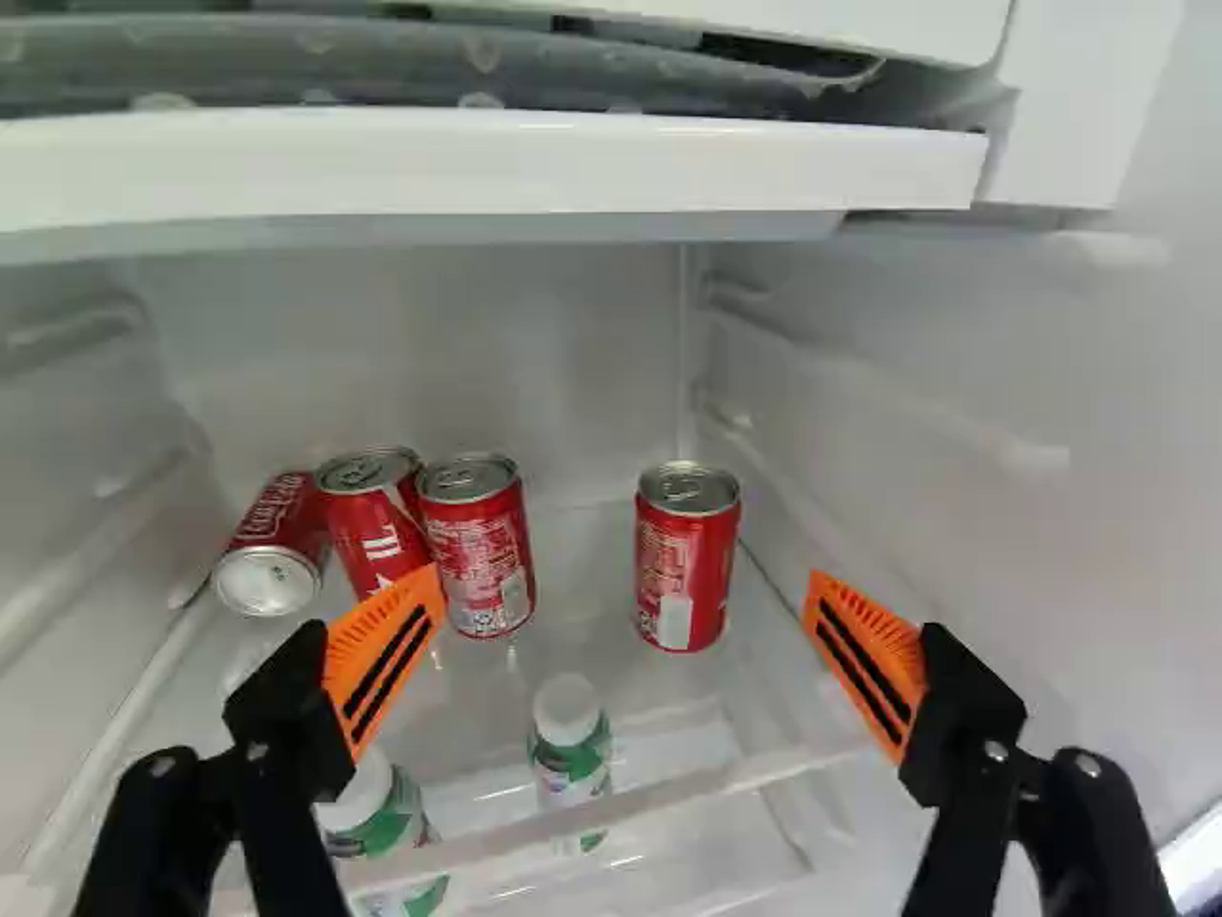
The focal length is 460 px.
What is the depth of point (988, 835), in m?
0.085
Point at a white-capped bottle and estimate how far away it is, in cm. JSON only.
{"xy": [571, 749], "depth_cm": 27.4}
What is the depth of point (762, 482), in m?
0.315
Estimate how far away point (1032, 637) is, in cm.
15.6
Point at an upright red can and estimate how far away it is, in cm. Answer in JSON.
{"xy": [690, 558], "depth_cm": 24.0}
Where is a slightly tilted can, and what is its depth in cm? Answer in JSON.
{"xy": [375, 524], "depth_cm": 25.1}
